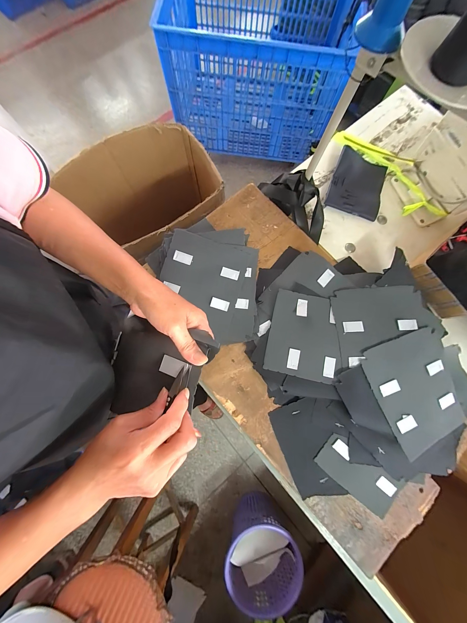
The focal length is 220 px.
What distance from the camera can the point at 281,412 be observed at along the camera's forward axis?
17.03 inches

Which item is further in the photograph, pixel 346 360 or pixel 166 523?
pixel 166 523

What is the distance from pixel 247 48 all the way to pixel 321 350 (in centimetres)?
121.1

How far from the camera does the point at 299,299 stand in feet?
1.44

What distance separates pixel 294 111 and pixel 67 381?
148.7cm

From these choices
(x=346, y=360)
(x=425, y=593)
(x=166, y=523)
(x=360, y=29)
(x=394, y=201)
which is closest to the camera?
(x=360, y=29)

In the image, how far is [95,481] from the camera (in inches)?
7.38

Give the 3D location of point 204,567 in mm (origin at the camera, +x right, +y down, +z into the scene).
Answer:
(-144, 1271, 1078)

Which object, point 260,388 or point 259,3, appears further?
point 259,3

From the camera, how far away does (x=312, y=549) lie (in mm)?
1091

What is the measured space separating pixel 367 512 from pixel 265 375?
1.072 ft

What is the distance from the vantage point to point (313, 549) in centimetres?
109.0

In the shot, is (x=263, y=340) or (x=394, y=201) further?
(x=394, y=201)

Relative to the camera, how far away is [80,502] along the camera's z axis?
7.69 inches

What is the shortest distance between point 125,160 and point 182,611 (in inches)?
78.90

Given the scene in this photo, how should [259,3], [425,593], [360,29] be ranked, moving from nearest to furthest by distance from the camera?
[360,29]
[425,593]
[259,3]

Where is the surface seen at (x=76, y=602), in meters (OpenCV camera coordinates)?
(-0.364, 0.676, 0.505)

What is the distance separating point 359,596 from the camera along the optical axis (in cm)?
105.1

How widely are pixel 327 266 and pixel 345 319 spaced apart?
117mm

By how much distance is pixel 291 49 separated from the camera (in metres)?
0.83

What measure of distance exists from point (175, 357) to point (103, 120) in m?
2.75

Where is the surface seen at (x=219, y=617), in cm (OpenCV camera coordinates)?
(-6.7, 147.1, 104.4)

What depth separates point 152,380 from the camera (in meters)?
0.25
